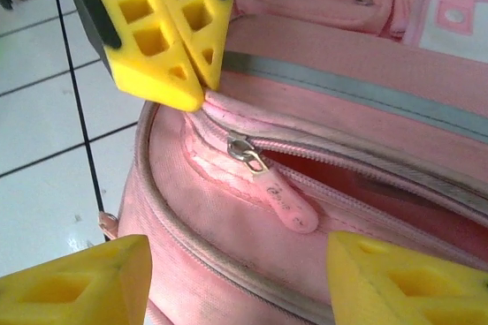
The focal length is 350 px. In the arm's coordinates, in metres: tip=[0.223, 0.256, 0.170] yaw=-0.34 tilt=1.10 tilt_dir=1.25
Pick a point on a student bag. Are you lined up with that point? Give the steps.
Student bag: pixel (344, 110)
Where the gripper would land if lowered vertically: (241, 281)
Offset right in the image ≈ 0.045 m
Offset up in the image ≈ 0.062 m
Image right, in the arm's axes = (cos(yaw), sin(yaw)) = (cos(-0.34), sin(-0.34)) = (0.943, -0.333)
Image up, in the arm's axes = (-sin(yaw), cos(yaw)) = (0.333, 0.943)
Move = offset right × image right + offset up × image up = 0.045 × (0.943, -0.333) + 0.062 × (0.333, 0.943) = (0.063, 0.043) m
Target = tip + move = (0.223, 0.256) + (0.063, 0.043) = (0.286, 0.299) m
Length of the move = √(0.063² + 0.043²) = 0.076 m
Lined up (within 0.02 m)? 0.076 ≥ 0.02, so no
